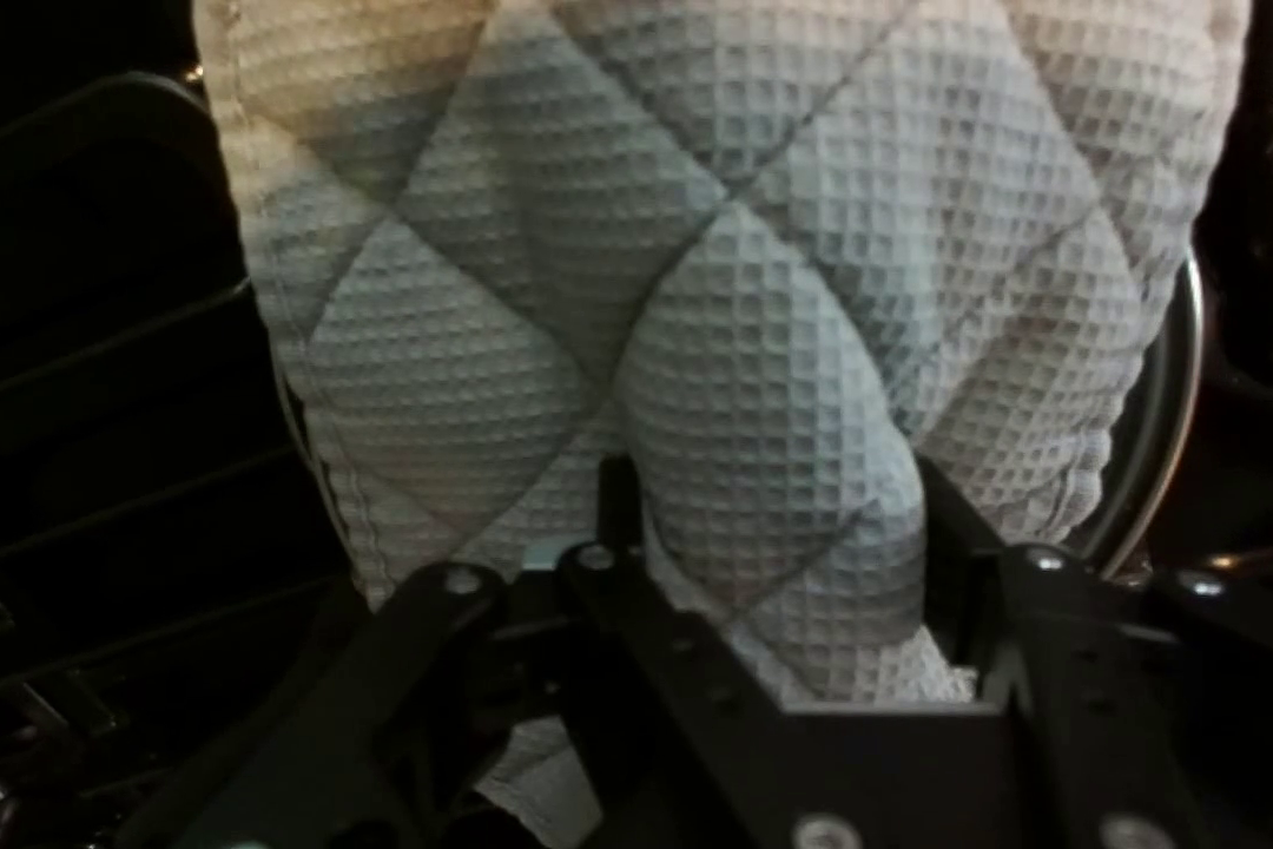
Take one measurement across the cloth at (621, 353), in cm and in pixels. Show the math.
Physical span ≈ 15.2 cm
Opposite edges: (276, 353), (1140, 353)
Span in pixels = 1140 - 276 = 864 px
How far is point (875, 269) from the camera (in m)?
0.130
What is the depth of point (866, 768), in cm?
8.8
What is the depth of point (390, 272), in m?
0.144
